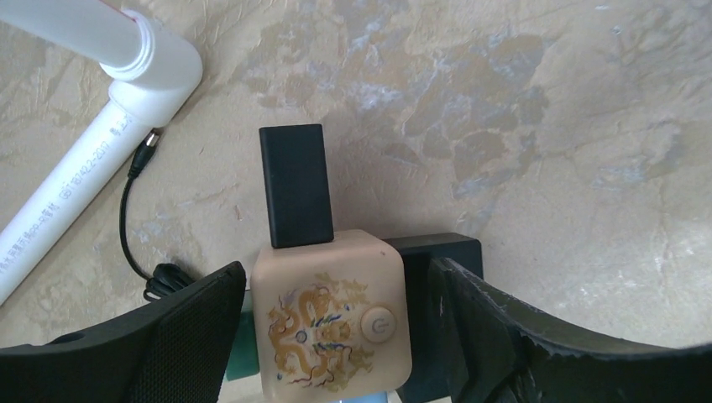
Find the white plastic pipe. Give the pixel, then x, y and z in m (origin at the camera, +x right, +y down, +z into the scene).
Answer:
[84, 176], at (-0.160, -0.016, 0.206)

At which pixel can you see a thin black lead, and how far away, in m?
(123,219), 0.232 m

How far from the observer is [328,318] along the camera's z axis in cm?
12.7

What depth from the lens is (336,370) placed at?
12.7cm

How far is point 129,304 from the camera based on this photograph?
0.23m

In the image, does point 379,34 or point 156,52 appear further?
point 379,34

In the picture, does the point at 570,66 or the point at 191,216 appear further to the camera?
the point at 191,216

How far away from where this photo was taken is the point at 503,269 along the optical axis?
0.19 m

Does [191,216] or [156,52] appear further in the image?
[191,216]

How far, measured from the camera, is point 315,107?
0.674 feet

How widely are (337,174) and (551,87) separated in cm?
12.0

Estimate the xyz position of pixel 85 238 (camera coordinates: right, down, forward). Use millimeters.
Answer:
(-185, 22, 238)

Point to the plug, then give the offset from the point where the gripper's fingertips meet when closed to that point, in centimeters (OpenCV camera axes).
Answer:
(146, 154), offset (-12.5, -5.5, 7.3)

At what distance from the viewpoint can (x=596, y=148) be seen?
0.590 feet

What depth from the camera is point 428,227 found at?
197 millimetres

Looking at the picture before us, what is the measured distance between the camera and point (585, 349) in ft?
0.21

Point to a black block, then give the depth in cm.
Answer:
(445,248), 16.3 cm

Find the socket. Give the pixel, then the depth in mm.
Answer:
[332, 328], 127 mm

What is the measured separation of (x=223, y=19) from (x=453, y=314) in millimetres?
207

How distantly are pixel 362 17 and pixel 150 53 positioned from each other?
109 mm

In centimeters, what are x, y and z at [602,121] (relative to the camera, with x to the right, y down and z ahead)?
(12.0, -4.2, 17.9)

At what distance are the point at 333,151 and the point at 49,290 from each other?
22.1 cm
